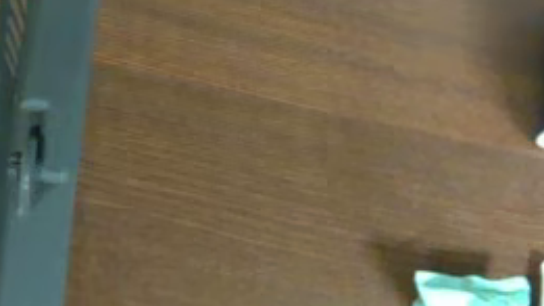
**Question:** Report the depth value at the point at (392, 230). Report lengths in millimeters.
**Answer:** 507 mm

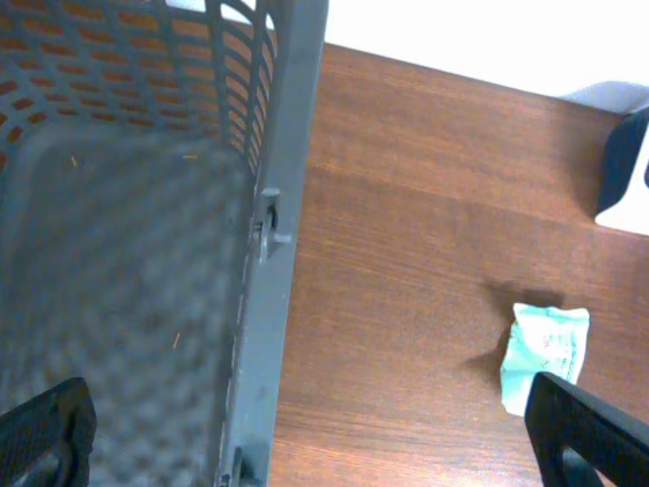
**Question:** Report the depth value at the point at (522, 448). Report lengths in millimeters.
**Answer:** 451 mm

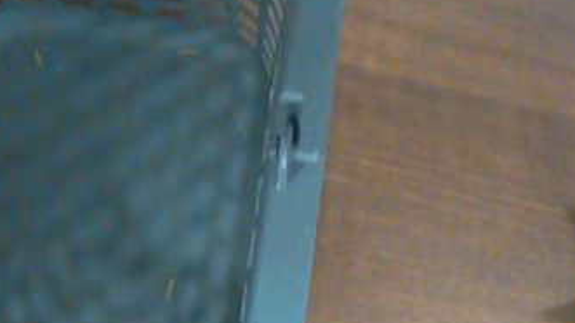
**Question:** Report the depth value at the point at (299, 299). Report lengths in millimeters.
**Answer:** 174 mm

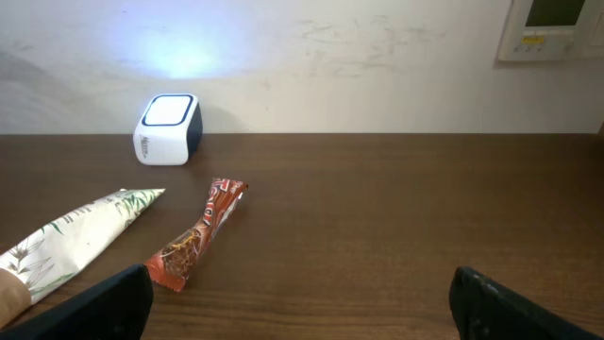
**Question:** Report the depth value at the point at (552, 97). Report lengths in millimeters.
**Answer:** 591 mm

